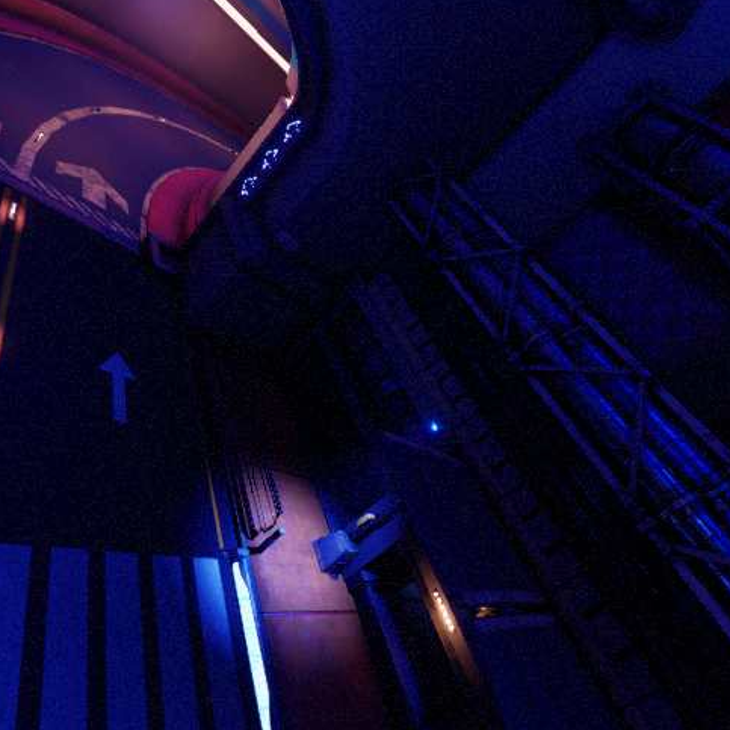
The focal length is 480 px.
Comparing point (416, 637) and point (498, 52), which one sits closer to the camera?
point (416, 637)

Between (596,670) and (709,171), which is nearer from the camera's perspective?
(596,670)

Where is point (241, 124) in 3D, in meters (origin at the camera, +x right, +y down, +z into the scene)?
(-12.78, -24.84, 52.61)

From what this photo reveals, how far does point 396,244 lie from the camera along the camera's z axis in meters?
20.3

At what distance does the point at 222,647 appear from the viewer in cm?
1086

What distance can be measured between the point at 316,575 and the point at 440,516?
6.40 m

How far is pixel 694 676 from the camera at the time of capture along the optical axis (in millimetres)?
8876

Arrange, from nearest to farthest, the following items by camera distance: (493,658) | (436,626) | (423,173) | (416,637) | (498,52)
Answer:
1. (493,658)
2. (436,626)
3. (416,637)
4. (498,52)
5. (423,173)

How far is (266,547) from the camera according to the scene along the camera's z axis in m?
13.3

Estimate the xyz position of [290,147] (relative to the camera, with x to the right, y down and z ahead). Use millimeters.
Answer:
(-2753, -8164, 18971)

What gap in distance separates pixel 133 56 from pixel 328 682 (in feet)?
149

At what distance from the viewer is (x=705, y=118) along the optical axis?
48.8 ft

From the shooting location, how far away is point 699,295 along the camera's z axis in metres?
14.6

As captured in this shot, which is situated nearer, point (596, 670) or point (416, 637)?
point (596, 670)

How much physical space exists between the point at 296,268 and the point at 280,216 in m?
2.01

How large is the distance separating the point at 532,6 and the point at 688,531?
16183 millimetres

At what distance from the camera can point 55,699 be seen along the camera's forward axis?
811cm

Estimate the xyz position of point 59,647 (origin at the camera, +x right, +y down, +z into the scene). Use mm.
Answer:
(-5533, 5156, 8695)

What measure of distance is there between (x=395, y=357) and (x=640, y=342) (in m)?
7.95

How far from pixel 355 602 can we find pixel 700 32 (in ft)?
71.1

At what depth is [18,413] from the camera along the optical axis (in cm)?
1155

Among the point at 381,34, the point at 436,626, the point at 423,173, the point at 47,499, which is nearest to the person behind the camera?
the point at 47,499

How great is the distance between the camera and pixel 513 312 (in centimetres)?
1302
